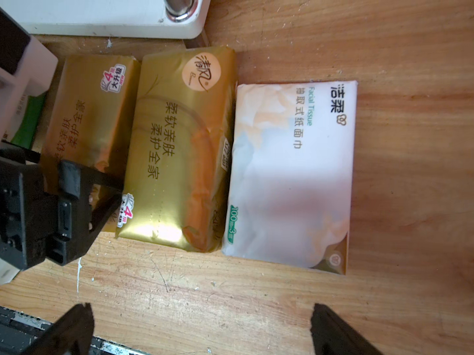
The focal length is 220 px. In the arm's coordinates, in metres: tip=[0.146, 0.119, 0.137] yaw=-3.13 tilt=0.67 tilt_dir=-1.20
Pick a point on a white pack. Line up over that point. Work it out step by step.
White pack: pixel (292, 171)
Where the gripper would land: (241, 268)
Offset right in the image ≈ 0.045 m
Offset up in the image ≈ 0.075 m
Image right, in the arm's axes = (cos(yaw), sin(yaw)) = (cos(-3.13), sin(-3.13)) = (-1.000, -0.012)
Image up, in the arm's axes = (-sin(yaw), cos(yaw)) = (0.012, -1.000)
Move = offset right * image right + offset up * image up = 0.045 * (-1.000, -0.012) + 0.075 * (0.012, -1.000) = (-0.044, -0.076) m
Target = tip + move = (0.146, 0.119) + (-0.044, -0.076) = (0.102, 0.043) m
Distance to move = sqrt((-0.044)^2 + (-0.076)^2) = 0.088 m
Already lined up (within 0.02 m)? 0.088 >= 0.02, so no
